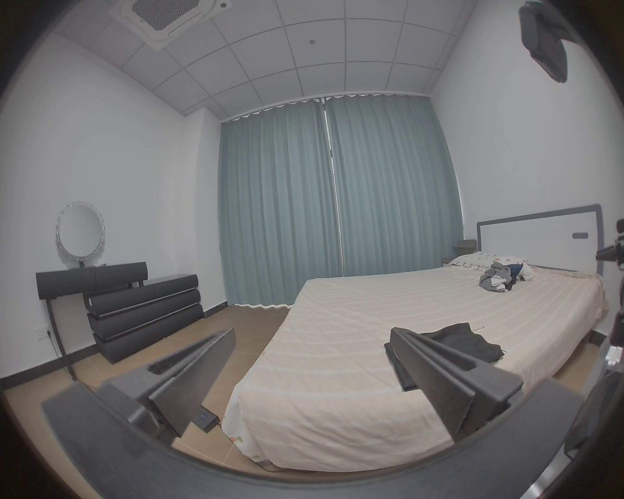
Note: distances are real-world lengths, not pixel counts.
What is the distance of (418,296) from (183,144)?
3.112 m

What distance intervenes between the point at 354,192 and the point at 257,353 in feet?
6.300

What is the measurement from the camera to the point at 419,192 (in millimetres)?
1827

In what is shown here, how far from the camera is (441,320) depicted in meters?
0.539

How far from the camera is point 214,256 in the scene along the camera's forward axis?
207.7 cm

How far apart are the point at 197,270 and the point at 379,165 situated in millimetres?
2565

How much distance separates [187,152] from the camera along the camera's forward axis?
69.27 inches

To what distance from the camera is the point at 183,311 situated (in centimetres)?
150.5

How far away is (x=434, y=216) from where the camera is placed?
1818 mm

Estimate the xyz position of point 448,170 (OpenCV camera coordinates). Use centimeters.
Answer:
(184.6, -106.9, 173.8)

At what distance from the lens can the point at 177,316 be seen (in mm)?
1402

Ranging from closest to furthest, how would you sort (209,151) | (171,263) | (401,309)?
(401,309)
(171,263)
(209,151)

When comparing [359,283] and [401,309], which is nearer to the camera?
[401,309]

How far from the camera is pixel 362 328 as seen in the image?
0.597 metres

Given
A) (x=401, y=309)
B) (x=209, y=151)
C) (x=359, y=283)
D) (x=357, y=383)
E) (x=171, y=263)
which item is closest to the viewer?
(x=357, y=383)

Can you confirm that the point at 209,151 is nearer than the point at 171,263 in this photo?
No

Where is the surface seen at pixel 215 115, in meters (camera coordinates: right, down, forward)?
(-1.507, -2.107, 1.975)

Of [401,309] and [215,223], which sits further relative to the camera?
[215,223]

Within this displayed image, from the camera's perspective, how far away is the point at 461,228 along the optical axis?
69.73 inches

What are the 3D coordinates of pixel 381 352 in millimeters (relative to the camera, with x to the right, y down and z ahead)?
(209, 308, 434)

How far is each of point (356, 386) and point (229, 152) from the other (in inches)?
113.70

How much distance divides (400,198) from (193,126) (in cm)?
299.6

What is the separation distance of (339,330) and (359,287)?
2.200 feet
